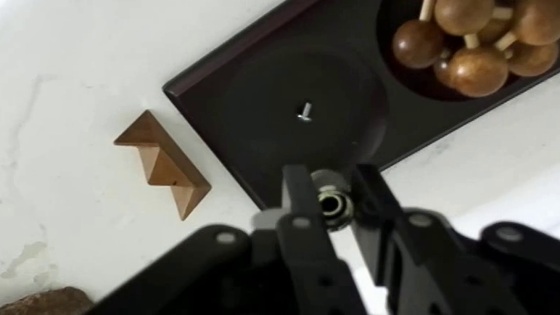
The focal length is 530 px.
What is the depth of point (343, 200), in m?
0.166
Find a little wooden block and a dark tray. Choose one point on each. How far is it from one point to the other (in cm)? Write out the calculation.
Little wooden block: pixel (168, 165), depth ≈ 29.6 cm
Dark tray: pixel (234, 137), depth ≈ 30.0 cm
Difference across the image ≈ 4.0 cm
Depth difference = 30.0 − 29.6 = 0.4 cm
Straight-line distance = √(difference across the image² + depth difference²) = √(4.0² + 0.4²) = 4.0 cm
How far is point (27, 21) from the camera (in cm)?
28.2
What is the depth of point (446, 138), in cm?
30.7
